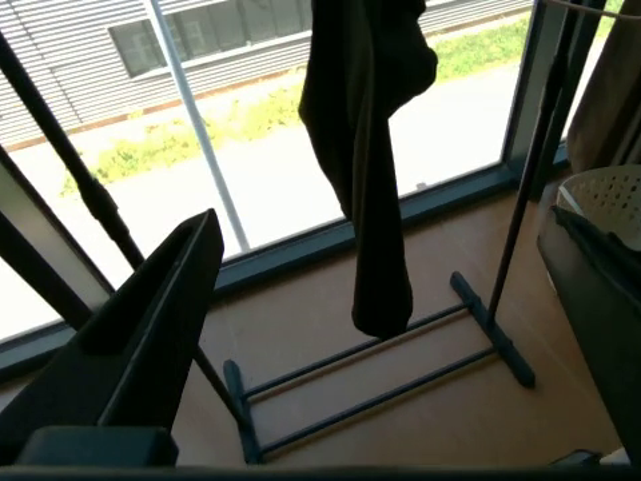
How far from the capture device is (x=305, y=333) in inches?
53.08

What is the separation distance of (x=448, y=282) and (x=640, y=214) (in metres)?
0.64

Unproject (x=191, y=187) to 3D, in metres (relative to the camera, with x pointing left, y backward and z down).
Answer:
(0.389, -1.353, -0.159)

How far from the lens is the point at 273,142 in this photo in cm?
135.6

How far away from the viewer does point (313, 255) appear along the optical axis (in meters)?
1.50

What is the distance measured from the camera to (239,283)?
1.46 meters

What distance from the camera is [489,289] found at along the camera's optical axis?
1.38 meters

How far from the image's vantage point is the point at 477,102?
1.47 meters

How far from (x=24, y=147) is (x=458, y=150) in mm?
1325

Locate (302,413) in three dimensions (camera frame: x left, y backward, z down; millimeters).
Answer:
(48, -1189, 473)

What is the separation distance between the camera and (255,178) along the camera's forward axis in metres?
1.42

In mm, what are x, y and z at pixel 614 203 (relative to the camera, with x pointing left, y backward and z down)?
(-940, -1317, -117)

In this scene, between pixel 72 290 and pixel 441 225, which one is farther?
pixel 441 225

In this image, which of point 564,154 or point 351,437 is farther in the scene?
point 564,154

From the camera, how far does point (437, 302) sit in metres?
1.36

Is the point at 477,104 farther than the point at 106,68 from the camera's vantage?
Yes

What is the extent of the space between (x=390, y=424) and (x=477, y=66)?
112.5 centimetres

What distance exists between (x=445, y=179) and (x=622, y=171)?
1.952 ft

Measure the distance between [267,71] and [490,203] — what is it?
3.138 ft

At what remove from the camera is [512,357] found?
1200 millimetres

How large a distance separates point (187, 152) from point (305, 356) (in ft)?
2.24
